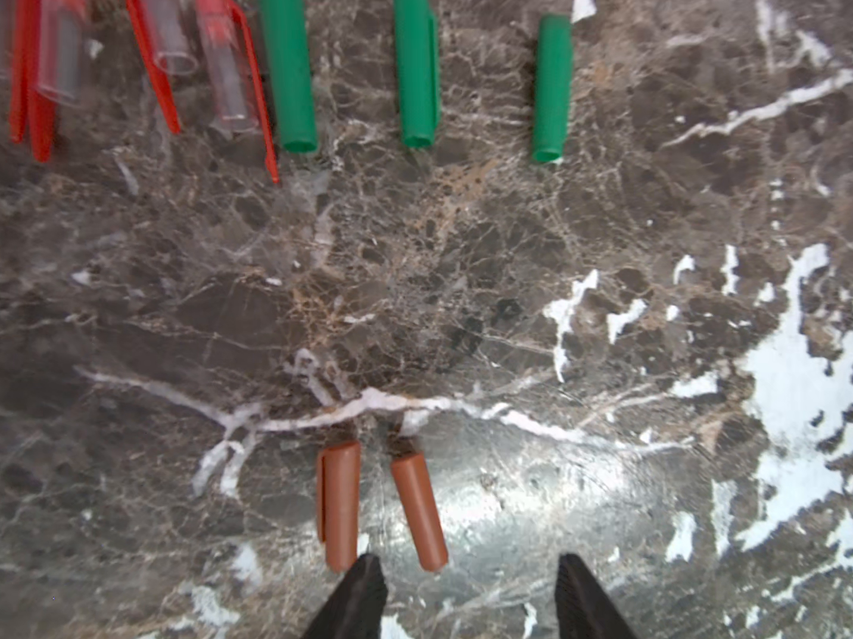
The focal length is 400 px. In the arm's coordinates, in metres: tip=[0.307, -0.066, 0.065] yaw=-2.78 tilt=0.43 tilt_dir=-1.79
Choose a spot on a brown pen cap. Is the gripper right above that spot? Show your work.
Brown pen cap: at (411, 476)
Going straight down, the gripper lands at: (429, 486)
Offset right in the image ≈ -0.006 m
Offset up in the image ≈ 0.004 m
Image right, in the arm's axes = (cos(yaw), sin(yaw)) = (cos(-2.78), sin(-2.78)) = (-0.935, -0.354)
Image up, in the arm's axes = (-sin(yaw), cos(yaw)) = (0.354, -0.935)
Move = offset right * image right + offset up * image up = -0.006 * (-0.935, -0.354) + 0.004 * (0.354, -0.935) = (0.007, -0.002) m
Target = tip + move = (0.307, -0.066) + (0.007, -0.002) = (0.314, -0.068) m
Distance to move = sqrt(0.007^2 + (-0.002)^2) = 0.007 m
Lined up (within 0.02 m)? 0.007 < 0.02, so yes
